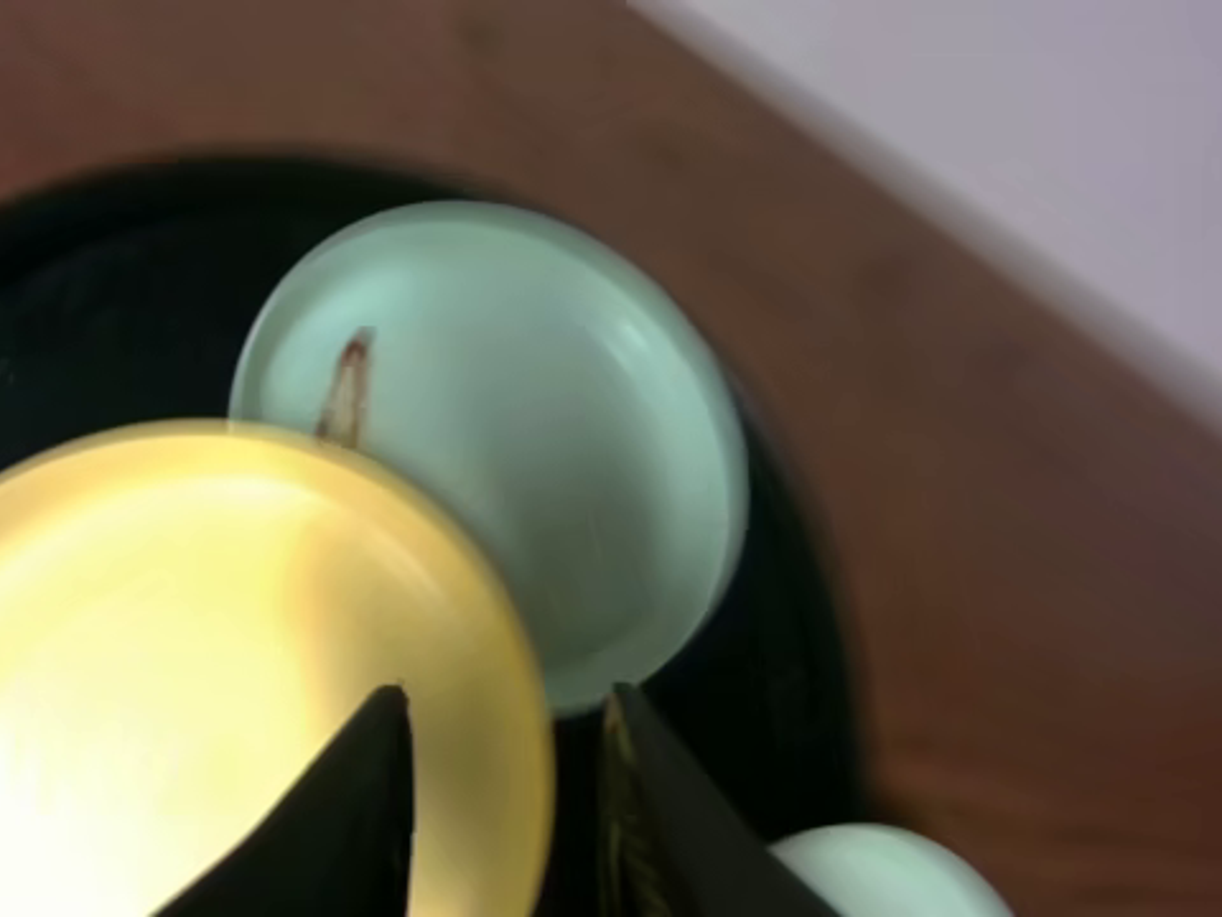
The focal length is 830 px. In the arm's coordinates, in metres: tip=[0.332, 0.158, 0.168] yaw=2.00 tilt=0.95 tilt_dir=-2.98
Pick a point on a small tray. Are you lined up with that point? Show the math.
Small tray: at (54, 329)
Where the gripper would land, going straight down: (291, 829)
Offset right in the picture ≈ -0.093 m
Offset up in the picture ≈ 0.140 m
Picture right, in the arm's axes = (cos(yaw), sin(yaw)) = (cos(2.00), sin(2.00)) = (-0.416, 0.909)
Picture up, in the arm's axes = (-sin(yaw), cos(yaw)) = (-0.909, -0.416)
Move = offset right × picture right + offset up × picture up = -0.093 × (-0.416, 0.909) + 0.140 × (-0.909, -0.416) = (-0.089, -0.143) m
New position = tip + move = (0.332, 0.158) + (-0.089, -0.143) = (0.243, 0.015) m
Length of the move = √((-0.089)² + (-0.143)²) = 0.168 m
Lined up (within 0.02 m)? 0.168 ≥ 0.02, so no
